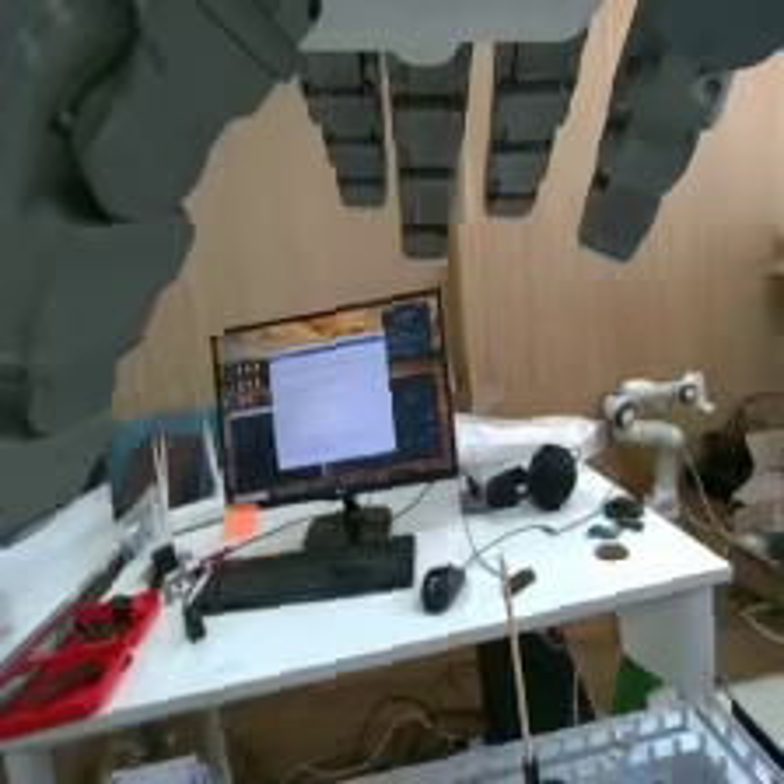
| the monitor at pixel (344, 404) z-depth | 1.060 m. |
